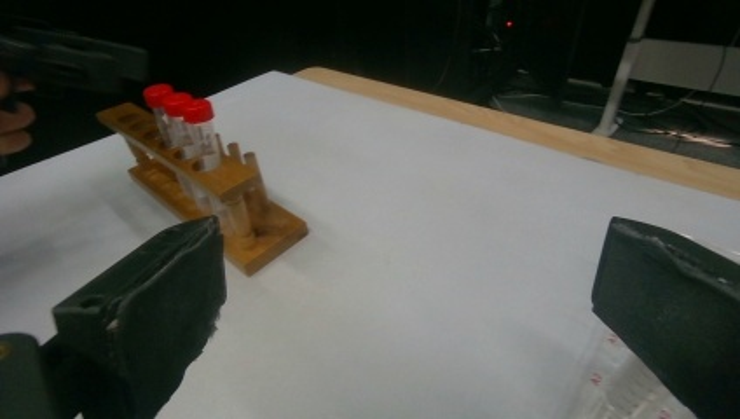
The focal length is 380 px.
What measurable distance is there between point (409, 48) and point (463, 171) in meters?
1.354

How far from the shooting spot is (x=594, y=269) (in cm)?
28.9

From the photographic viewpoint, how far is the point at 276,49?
4.751ft

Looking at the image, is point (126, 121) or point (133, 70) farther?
point (126, 121)

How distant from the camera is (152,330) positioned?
61 millimetres

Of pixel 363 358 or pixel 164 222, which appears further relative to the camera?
pixel 164 222

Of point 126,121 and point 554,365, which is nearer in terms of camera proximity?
point 554,365

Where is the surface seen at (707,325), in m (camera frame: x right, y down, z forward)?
(0.055, 0.019, 0.061)

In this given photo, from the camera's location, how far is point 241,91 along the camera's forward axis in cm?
63.4

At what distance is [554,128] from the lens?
501 mm

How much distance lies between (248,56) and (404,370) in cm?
134.8

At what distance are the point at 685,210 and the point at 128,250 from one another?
0.502 metres

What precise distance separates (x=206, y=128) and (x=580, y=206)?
0.324 meters

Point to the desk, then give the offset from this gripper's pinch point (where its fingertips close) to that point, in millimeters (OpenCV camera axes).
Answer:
(419, 217), offset (38, 1, 241)

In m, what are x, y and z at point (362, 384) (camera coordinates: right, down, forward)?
(-0.004, 0.109, 0.235)

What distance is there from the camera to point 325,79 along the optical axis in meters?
0.696

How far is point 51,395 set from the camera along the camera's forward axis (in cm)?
4.6

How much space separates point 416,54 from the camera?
63.08 inches
